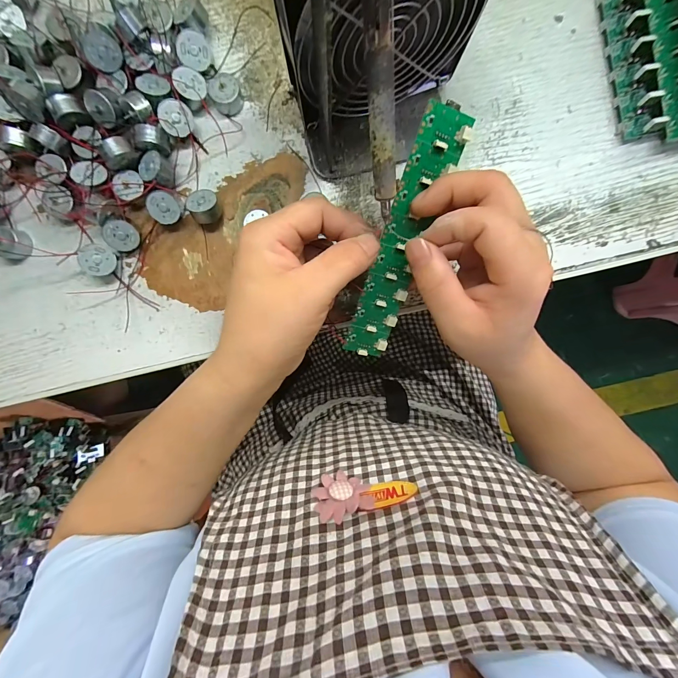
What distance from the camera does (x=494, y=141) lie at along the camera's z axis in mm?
251

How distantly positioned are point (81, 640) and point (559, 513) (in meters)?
0.28

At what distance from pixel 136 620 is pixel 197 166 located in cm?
30.0

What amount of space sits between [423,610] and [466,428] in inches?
10.09

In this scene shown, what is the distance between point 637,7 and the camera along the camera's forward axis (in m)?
0.23

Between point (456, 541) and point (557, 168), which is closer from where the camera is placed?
point (456, 541)

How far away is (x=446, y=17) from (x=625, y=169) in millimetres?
183

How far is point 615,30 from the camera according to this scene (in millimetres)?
241

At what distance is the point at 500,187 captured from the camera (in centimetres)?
16.6

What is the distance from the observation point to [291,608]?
15.3 cm

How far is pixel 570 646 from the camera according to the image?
12.5cm

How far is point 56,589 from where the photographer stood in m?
0.19

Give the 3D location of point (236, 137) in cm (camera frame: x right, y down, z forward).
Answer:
(-8.3, -16.2, 25.1)

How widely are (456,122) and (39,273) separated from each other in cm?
32.9

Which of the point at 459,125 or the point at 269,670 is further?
the point at 459,125

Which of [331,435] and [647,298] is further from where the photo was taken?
[647,298]

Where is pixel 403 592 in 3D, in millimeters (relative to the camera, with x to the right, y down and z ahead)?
(29, 115, 142)

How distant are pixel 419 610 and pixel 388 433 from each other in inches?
5.15

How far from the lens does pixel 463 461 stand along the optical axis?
222 mm

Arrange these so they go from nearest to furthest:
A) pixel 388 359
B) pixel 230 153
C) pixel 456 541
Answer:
pixel 456 541 < pixel 230 153 < pixel 388 359

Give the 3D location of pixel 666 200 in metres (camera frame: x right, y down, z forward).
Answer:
(0.267, -0.113, 0.255)

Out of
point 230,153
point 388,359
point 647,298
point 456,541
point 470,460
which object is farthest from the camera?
point 647,298

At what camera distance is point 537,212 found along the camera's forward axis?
255 mm
